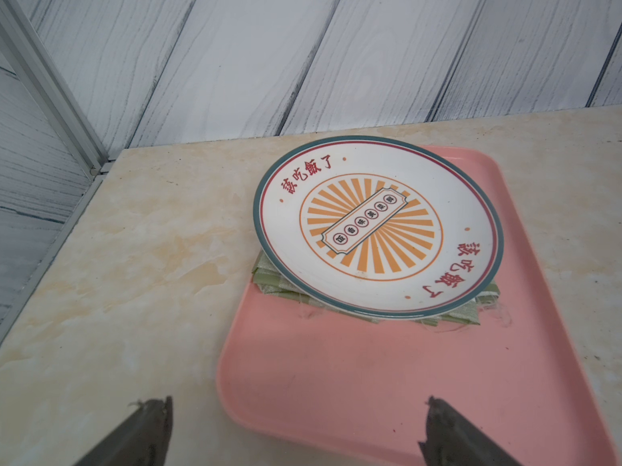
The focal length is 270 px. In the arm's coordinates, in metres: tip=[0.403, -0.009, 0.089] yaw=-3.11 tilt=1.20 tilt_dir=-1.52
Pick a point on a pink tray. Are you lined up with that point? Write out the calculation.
Pink tray: pixel (350, 395)
Where the gripper would land, going straight down: (292, 445)
Offset right in the image ~ 0.037 m
Offset up in the image ~ 0.024 m
Image right, in the arm's axes = (cos(yaw), sin(yaw)) = (cos(-3.11), sin(-3.11)) = (-1.000, -0.032)
Image up, in the arm's axes = (-sin(yaw), cos(yaw)) = (0.032, -1.000)
Move = offset right * image right + offset up * image up = 0.037 * (-1.000, -0.032) + 0.024 * (0.032, -1.000) = (-0.036, -0.025) m
Goal = tip + move = (0.403, -0.009) + (-0.036, -0.025) = (0.367, -0.034) m
Length of the move = sqrt((-0.036)**2 + (-0.025)**2) = 0.044 m
Lined up (within 0.02 m)? 0.044 >= 0.02, so no
